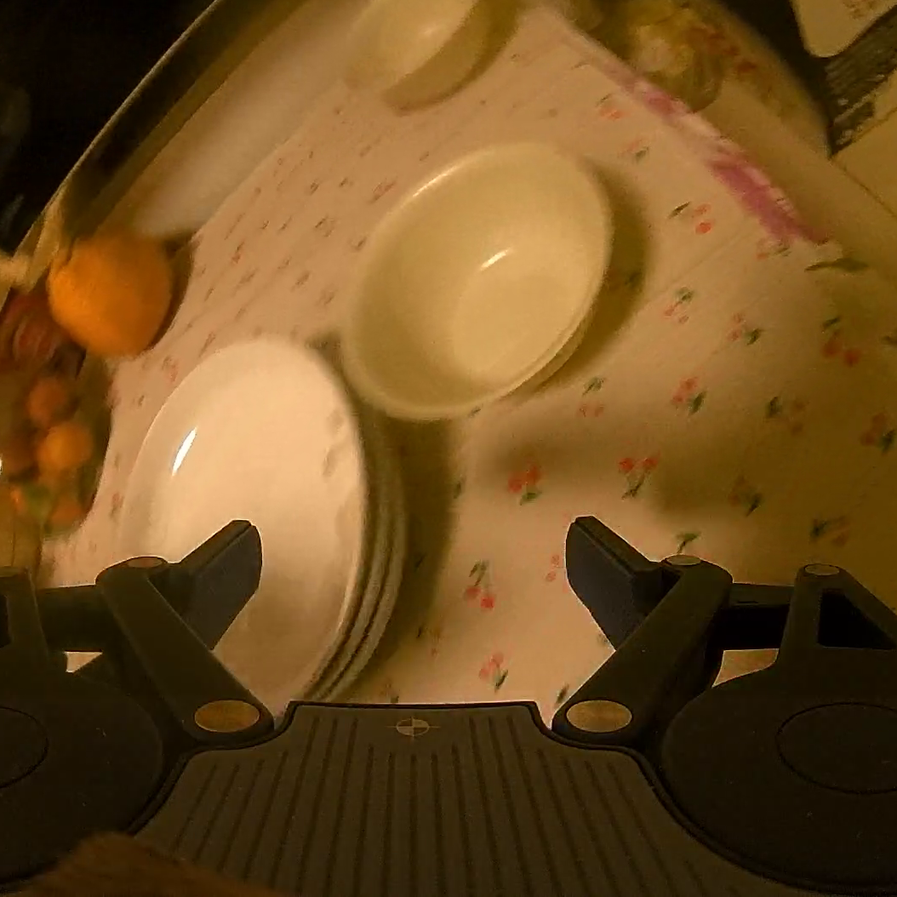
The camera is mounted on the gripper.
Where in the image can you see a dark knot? I don't see a dark knot.
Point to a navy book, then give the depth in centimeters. I don't see the navy book anywhere in the frame.
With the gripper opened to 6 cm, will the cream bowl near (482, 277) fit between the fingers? no
